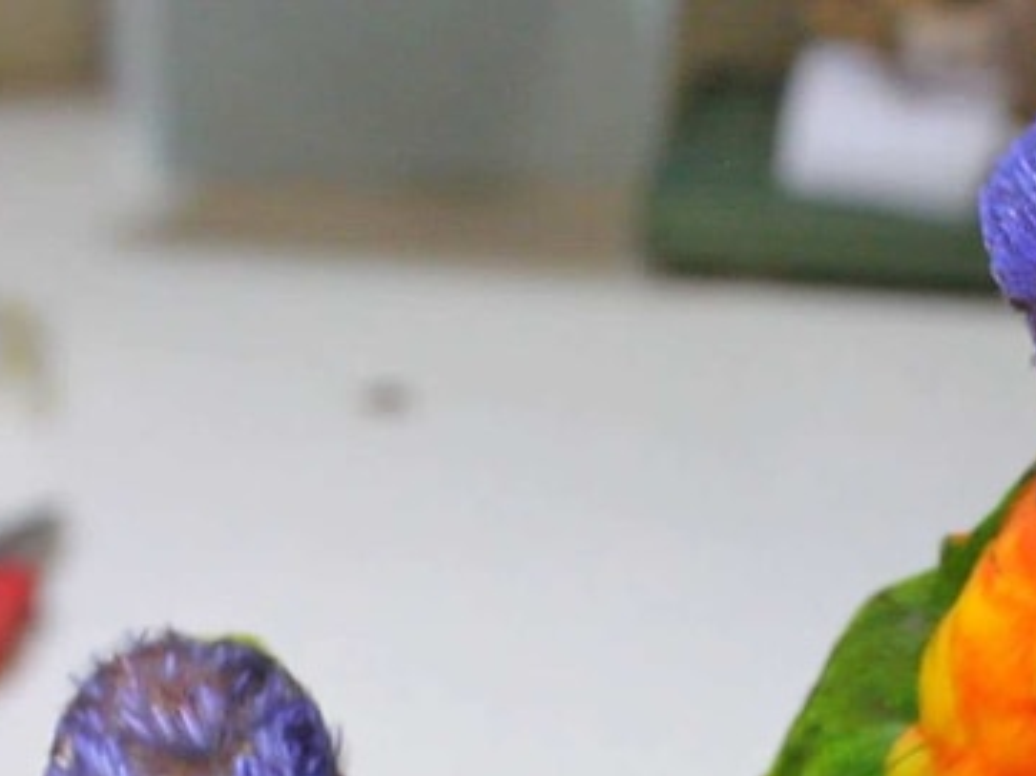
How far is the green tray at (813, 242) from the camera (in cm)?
156.0
